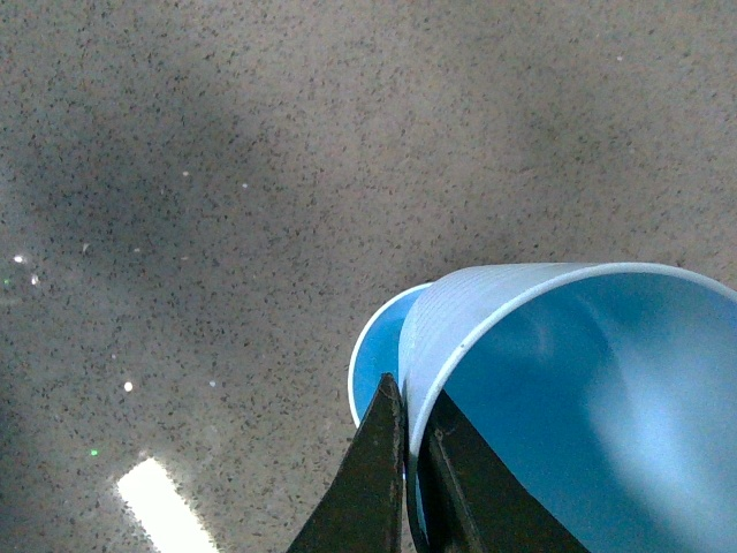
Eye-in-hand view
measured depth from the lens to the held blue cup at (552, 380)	0.158 m
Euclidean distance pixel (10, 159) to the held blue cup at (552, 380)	0.287 m
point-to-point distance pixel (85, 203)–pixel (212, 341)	0.101 m
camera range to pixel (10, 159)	0.243 m
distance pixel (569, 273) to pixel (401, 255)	0.179 m
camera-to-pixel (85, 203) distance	0.243 m
